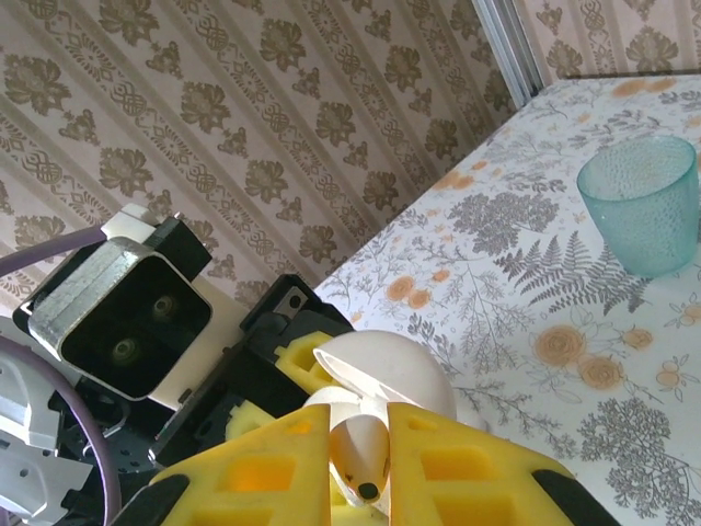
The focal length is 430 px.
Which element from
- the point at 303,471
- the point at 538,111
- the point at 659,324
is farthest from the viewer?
the point at 538,111

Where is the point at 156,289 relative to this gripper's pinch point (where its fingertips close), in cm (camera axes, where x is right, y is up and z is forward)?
(-6.6, 2.7, 4.6)

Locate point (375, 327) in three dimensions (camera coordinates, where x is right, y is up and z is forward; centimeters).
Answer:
(2.6, -7.8, 51.6)

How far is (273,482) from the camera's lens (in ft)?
0.239

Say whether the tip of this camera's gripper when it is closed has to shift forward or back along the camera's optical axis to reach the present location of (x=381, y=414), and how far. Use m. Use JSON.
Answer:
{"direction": "forward", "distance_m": 0.019}

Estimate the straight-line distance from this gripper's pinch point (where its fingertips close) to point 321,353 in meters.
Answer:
0.035

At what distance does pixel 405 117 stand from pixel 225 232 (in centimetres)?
35.0

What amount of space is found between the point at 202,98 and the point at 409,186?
1.193 feet

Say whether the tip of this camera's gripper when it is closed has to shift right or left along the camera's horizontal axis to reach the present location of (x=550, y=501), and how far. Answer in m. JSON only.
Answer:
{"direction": "right", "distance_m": 0.025}

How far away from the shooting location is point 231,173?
2.100 feet

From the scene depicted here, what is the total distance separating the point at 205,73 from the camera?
1.914 feet

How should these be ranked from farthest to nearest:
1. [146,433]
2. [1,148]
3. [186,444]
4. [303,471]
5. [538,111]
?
1. [538,111]
2. [1,148]
3. [146,433]
4. [186,444]
5. [303,471]

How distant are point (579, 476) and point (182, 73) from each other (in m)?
0.624

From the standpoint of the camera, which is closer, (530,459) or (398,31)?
(530,459)

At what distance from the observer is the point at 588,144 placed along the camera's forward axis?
0.531 m

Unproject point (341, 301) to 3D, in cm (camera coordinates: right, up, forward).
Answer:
(-1.7, -5.4, 59.6)

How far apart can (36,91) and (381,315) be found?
505 mm

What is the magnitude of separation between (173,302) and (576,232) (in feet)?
1.370

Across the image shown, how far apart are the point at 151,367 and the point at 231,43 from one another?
561 millimetres

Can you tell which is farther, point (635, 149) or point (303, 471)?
point (635, 149)

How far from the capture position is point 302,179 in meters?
0.683

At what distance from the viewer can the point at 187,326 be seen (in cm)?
15.1

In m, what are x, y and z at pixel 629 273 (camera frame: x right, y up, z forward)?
(0.242, -0.009, 0.372)

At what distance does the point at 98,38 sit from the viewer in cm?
52.5

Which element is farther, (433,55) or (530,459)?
(433,55)

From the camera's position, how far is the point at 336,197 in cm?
71.5

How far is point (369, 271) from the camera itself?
61.0 centimetres
